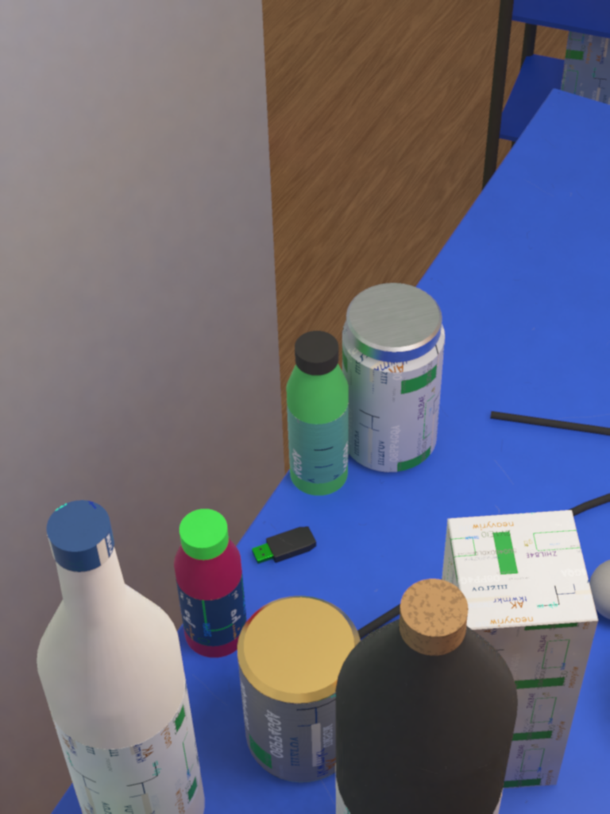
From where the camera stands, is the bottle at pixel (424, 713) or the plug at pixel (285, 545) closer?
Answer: the bottle
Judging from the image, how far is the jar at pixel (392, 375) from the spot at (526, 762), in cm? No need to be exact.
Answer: approx. 27 centimeters
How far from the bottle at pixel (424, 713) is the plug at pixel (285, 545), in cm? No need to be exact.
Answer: approx. 38 centimeters
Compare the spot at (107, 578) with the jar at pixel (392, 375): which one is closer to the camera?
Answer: the spot at (107, 578)
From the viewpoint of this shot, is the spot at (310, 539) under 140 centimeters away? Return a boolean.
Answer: true
